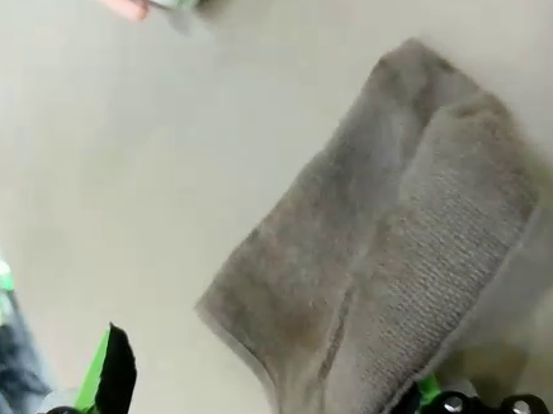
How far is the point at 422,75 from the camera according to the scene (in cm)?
17.0

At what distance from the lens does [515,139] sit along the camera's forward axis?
160mm

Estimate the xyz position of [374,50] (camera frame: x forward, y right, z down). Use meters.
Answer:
(0.193, 0.044, -0.068)

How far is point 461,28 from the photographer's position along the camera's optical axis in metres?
0.172

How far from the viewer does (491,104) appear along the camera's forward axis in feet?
0.497

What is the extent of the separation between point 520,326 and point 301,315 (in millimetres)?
89

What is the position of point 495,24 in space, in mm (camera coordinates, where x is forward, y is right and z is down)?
(163, 90, -72)

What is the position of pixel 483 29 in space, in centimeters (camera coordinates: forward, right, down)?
(16.6, 8.5, -7.1)

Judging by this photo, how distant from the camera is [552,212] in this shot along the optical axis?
152 millimetres

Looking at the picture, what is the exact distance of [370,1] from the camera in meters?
0.193

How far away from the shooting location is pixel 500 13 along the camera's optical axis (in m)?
0.160

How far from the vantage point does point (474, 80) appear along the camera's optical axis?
17.0 cm

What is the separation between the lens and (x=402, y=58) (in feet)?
0.570

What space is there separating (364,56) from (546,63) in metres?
0.079
